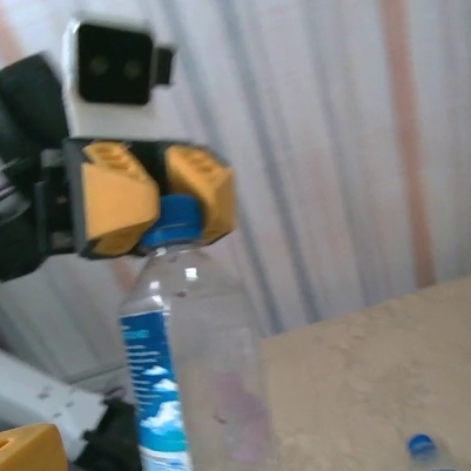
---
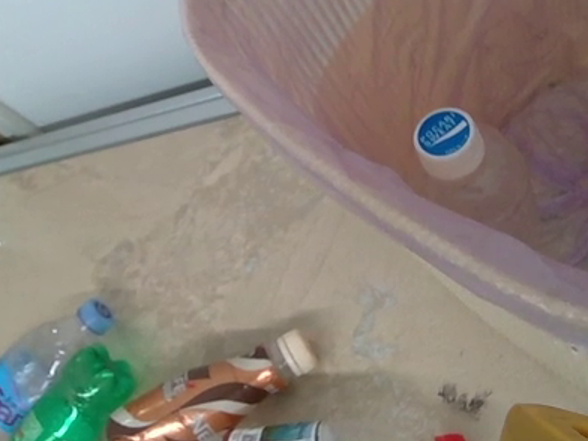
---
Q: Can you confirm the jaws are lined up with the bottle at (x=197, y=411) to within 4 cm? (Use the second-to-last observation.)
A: no
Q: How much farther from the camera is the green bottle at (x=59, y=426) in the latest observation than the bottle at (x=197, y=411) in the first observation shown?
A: 27.1 cm
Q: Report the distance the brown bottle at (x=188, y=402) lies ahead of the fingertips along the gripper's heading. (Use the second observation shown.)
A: about 25.1 cm
